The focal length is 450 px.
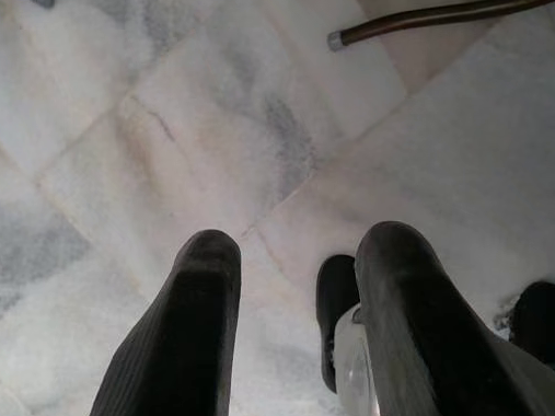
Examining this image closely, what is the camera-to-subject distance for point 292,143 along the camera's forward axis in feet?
2.142

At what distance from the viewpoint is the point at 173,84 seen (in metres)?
0.661

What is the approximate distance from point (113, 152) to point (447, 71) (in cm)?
50.1

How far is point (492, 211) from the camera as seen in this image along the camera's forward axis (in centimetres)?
63.6

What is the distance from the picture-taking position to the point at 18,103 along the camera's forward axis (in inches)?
26.40

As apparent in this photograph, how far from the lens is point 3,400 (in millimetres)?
658

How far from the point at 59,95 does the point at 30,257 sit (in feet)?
0.817

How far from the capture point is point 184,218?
0.655 meters

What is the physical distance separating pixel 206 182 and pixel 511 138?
441mm

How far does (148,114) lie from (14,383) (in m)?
0.455

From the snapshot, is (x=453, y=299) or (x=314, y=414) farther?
(x=314, y=414)

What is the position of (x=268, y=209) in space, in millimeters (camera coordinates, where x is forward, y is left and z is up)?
(651, 13, -3)

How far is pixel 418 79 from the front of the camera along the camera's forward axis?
646mm

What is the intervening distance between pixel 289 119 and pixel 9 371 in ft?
1.861

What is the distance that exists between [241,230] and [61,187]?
27.9 cm

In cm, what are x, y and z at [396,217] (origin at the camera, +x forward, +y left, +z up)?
(64.4, -17.1, -1.4)

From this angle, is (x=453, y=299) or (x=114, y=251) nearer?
(x=453, y=299)

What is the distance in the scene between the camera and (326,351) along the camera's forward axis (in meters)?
0.609

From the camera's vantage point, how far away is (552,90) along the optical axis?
63.7cm

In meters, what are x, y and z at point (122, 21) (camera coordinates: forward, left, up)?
(0.666, 0.233, 0.279)

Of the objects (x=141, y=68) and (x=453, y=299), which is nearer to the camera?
(x=453, y=299)
